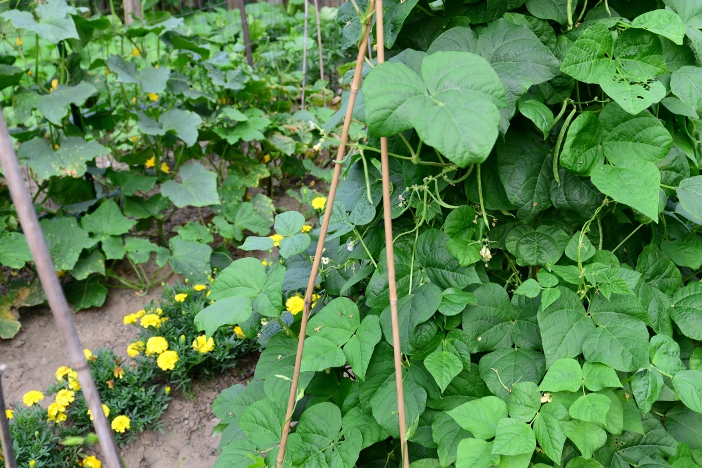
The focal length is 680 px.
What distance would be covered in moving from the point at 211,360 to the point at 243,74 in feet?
4.90

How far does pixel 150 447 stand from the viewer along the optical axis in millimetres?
2420

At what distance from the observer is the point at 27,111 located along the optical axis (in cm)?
276

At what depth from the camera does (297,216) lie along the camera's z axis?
6.05ft

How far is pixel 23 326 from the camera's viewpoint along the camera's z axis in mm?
3026

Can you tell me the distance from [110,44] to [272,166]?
3.47 feet

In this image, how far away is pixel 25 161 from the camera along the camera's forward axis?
280 centimetres

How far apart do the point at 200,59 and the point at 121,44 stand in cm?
45

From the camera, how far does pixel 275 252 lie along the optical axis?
127 inches

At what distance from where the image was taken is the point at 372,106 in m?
1.20

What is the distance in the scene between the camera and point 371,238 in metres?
1.65

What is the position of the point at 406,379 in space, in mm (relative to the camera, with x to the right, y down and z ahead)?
(129, 328, 1548)

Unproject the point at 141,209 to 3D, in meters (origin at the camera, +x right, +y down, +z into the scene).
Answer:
(-0.93, -0.12, 3.17)

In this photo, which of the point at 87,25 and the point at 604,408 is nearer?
the point at 604,408

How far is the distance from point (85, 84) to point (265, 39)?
9.71 ft

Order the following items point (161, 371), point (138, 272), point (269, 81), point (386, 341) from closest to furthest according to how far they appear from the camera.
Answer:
point (386, 341), point (161, 371), point (138, 272), point (269, 81)

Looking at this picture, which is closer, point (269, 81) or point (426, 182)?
point (426, 182)

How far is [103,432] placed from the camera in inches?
44.0

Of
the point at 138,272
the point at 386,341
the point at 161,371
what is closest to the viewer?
the point at 386,341

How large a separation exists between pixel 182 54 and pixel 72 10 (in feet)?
2.19

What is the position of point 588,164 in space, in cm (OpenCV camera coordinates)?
(50, -15, 137)

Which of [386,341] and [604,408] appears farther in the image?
[386,341]

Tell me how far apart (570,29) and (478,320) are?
67 cm
